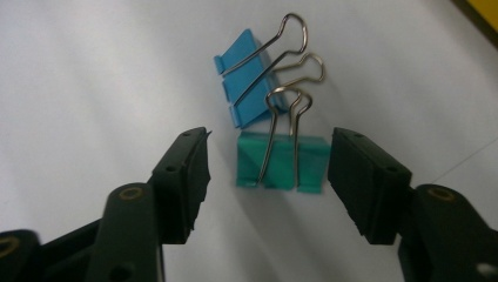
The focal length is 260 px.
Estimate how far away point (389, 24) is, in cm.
14.4
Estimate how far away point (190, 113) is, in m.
0.141
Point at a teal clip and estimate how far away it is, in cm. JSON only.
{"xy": [282, 162], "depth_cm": 11.8}
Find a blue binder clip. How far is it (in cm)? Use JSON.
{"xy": [249, 78], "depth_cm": 12.3}
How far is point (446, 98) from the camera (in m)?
0.135
